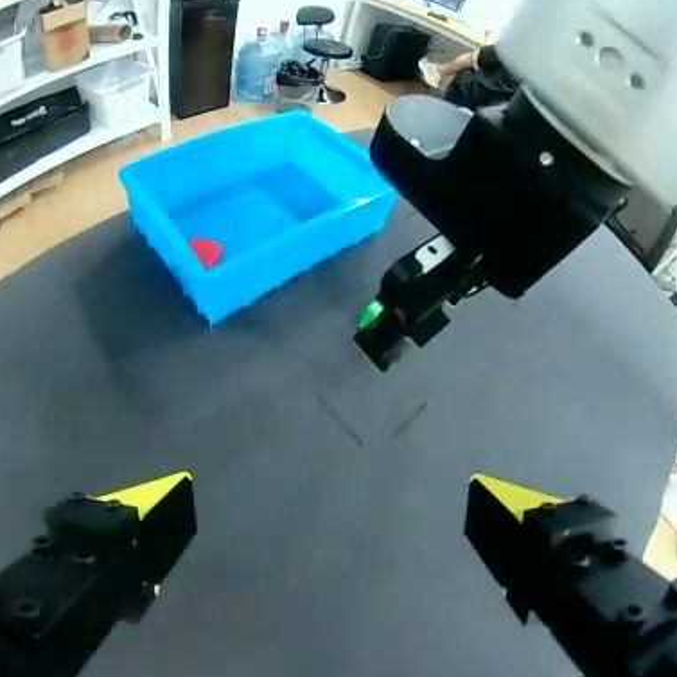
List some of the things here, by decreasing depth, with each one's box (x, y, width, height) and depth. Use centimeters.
black stool: [296, 5, 58, 97]; 166.9 cm
large water bottle: [233, 27, 49, 75]; 161.4 cm
white storage box: [77, 59, 74, 68]; 114.2 cm
blue plastic bin: [120, 113, 275, 212]; 39.8 cm
red object: [189, 239, 34, 30]; 29.9 cm

